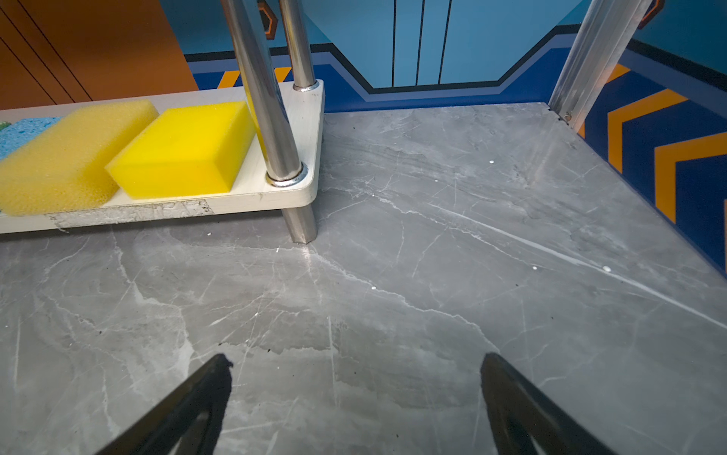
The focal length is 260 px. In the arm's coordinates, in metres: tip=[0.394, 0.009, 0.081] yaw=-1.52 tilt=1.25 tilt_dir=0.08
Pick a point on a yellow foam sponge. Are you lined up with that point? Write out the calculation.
Yellow foam sponge: pixel (54, 177)
Going straight down, the gripper lands at: (361, 409)
Gap right in the image ≈ -0.192 m
Gap up in the image ≈ 0.104 m
Image right, in the arm's axes = (cos(yaw), sin(yaw)) = (cos(-1.52), sin(-1.52)) = (0.051, -0.999)
Image up, in the arm's axes = (-sin(yaw), cos(yaw)) = (0.999, 0.051)
Move = gap right × image right + gap up × image up = -0.192 × (0.051, -0.999) + 0.104 × (0.999, 0.051) = (0.094, 0.197) m
Target = tip + move = (0.394, 0.009) + (0.094, 0.197) = (0.488, 0.206) m
Length of the move = √(0.094² + 0.197²) = 0.218 m
Lined up (within 0.02 m)? 0.218 ≥ 0.02, so no
